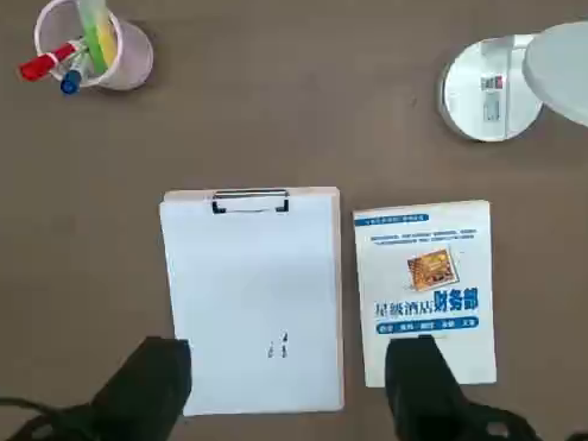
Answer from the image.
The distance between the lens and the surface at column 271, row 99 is 56 cm.
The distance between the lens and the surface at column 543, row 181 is 56 cm.
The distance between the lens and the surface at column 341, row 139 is 57 cm.
